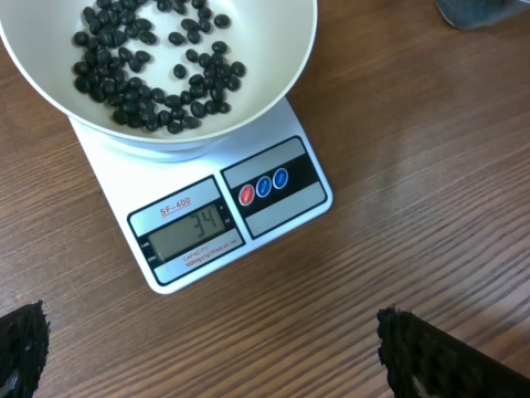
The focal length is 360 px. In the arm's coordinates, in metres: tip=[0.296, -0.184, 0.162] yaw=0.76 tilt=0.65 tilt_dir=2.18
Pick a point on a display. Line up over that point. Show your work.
Display: pixel (200, 226)
Going straight down, the gripper lands at: (192, 287)
Offset right in the image: about 0.004 m
Offset up in the image: about 0.043 m
Image right, in the arm's axes = (cos(yaw), sin(yaw)) = (cos(0.76), sin(0.76)) = (0.725, 0.689)
Image up, in the arm's axes = (-sin(yaw), cos(yaw)) = (-0.689, 0.725)
Move = offset right * image right + offset up * image up = 0.004 * (0.725, 0.689) + 0.043 * (-0.689, 0.725) = (-0.027, 0.034) m
Goal = tip + move = (0.296, -0.184) + (-0.027, 0.034) = (0.269, -0.150) m
Distance to move = sqrt((-0.027)^2 + 0.034^2) = 0.043 m
Lined up already (within 0.02 m)? 0.043 >= 0.02, so no
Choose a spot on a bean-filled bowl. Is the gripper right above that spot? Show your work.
Bean-filled bowl: pixel (162, 71)
Going straight down, the gripper lands at: (192, 287)
Offset right in the image: about -0.026 m
Offset up in the image: about 0.146 m
Image right, in the arm's axes = (cos(yaw), sin(yaw)) = (cos(0.76), sin(0.76)) = (0.725, 0.689)
Image up, in the arm's axes = (-sin(yaw), cos(yaw)) = (-0.689, 0.725)
Move = offset right * image right + offset up * image up = -0.026 * (0.725, 0.689) + 0.146 * (-0.689, 0.725) = (-0.119, 0.088) m
Goal = tip + move = (0.296, -0.184) + (-0.119, 0.088) = (0.177, -0.096) m
Distance to move = sqrt((-0.119)^2 + 0.088^2) = 0.148 m
Lined up (within 0.02 m)? 0.148 >= 0.02, so no
